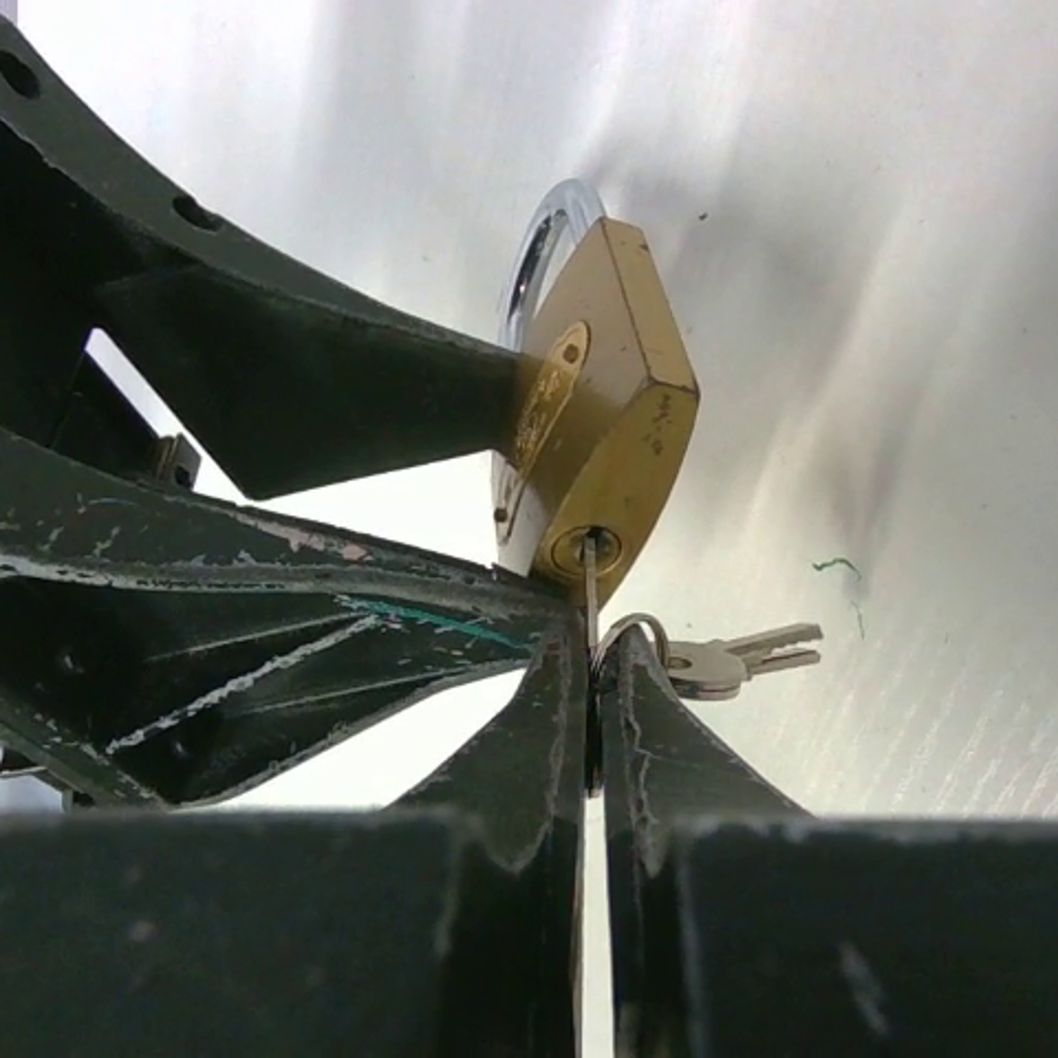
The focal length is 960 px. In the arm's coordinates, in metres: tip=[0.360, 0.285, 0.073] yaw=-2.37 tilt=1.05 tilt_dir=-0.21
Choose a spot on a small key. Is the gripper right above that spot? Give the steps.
Small key: pixel (713, 666)
Spot straight below the gripper: (822, 595)
Error right in the image ≈ 0.007 m, ignoring height (the point only appears left of the landing spot because of the viewpoint)
Error up in the image ≈ -0.006 m
Image right, in the arm's axes = (cos(yaw), sin(yaw)) = (cos(-2.37), sin(-2.37)) = (-0.717, -0.697)
Image up, in the arm's axes = (-sin(yaw), cos(yaw)) = (0.697, -0.717)
Move = error right · image right + error up · image up = 0.007 · (-0.717, -0.697) + (-0.006) · (0.697, -0.717) = (-0.009, -0.001) m
New position = tip + move = (0.360, 0.285) + (-0.009, -0.001) = (0.351, 0.284) m
Distance to move = √((-0.009)² + (-0.001)²) = 0.009 m
Lined up (within 0.02 m)? 0.009 < 0.02, so yes
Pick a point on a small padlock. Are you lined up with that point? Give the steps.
Small padlock: pixel (596, 441)
Spot straight below the gripper: (822, 595)
Error right in the image ≈ 0.000 m
Error up in the image ≈ 0.031 m
Image right, in the arm's axes = (cos(yaw), sin(yaw)) = (cos(-2.37), sin(-2.37)) = (-0.717, -0.697)
Image up, in the arm's axes = (-sin(yaw), cos(yaw)) = (0.697, -0.717)
Move = error right · image right + error up · image up = 0.000 · (-0.717, -0.697) + 0.031 · (0.697, -0.717) = (0.022, -0.022) m
New position = tip + move = (0.360, 0.285) + (0.022, -0.022) = (0.382, 0.263) m
Distance to move = √(0.022² + (-0.022)²) = 0.031 m
Lined up (within 0.02 m)? 0.031 ≥ 0.02, so no
